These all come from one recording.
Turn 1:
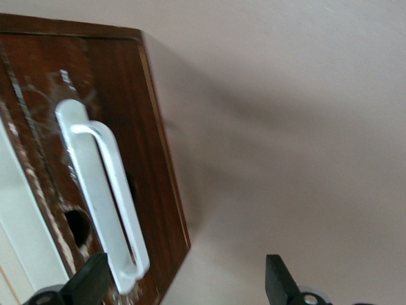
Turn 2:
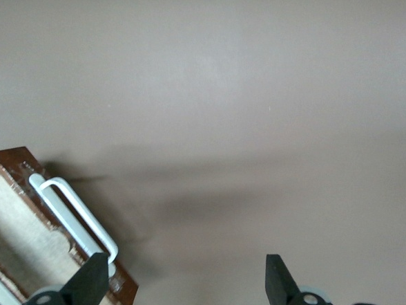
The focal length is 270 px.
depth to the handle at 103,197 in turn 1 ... 9.6 in.
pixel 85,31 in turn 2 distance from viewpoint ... 20.1 in.
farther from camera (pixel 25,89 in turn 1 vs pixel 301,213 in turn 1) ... Pixel 301,213 in turn 1.
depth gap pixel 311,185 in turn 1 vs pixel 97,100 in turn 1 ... 3.8 in.
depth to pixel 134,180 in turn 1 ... 12.9 in.
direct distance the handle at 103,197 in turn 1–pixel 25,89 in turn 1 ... 4.2 in.
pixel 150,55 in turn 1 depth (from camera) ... 14.7 in.
